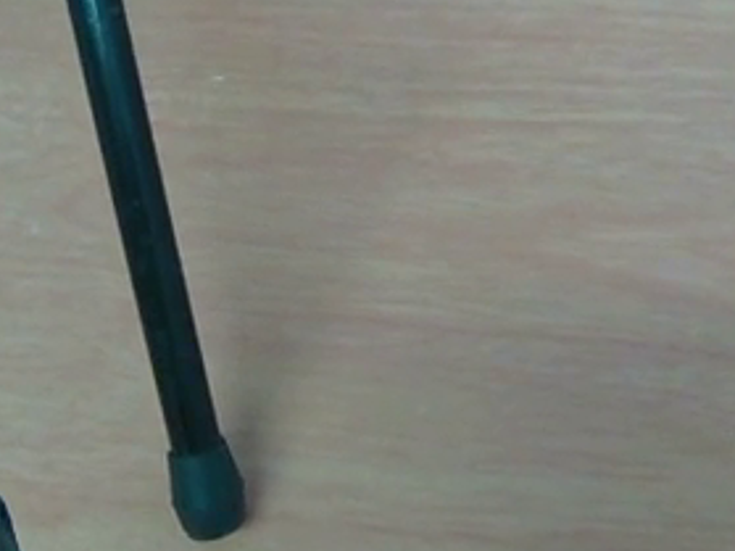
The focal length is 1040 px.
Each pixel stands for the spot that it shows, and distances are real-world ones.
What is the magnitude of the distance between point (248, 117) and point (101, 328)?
0.09 m

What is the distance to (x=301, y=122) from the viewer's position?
0.36 m

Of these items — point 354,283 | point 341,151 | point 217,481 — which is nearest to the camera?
point 217,481

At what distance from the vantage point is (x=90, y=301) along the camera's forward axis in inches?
13.25

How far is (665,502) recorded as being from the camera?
0.28 metres

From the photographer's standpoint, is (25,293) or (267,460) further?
(25,293)

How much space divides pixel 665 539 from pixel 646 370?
48 millimetres

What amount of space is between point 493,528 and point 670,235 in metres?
0.11

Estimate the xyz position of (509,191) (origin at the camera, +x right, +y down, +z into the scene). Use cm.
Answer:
(4.7, -2.8, 33.4)

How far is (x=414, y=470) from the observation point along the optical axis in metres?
0.29

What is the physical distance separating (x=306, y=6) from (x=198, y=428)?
18.3 cm

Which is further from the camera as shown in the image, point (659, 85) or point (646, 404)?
point (659, 85)

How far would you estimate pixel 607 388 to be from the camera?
29.5cm

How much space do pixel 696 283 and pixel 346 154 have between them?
0.12 m

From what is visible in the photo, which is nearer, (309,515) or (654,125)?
(309,515)

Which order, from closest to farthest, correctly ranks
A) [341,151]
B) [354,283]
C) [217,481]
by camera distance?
[217,481]
[354,283]
[341,151]

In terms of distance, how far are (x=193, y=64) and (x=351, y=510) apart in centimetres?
18.0

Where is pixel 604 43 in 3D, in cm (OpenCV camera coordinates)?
(8.5, -8.3, 36.1)

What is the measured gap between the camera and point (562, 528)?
10.90 inches

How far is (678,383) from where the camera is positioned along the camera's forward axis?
0.959 feet

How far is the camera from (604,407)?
0.959 feet

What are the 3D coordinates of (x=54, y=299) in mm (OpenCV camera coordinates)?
(-97, 7, 339)

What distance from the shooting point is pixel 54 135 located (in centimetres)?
37.5
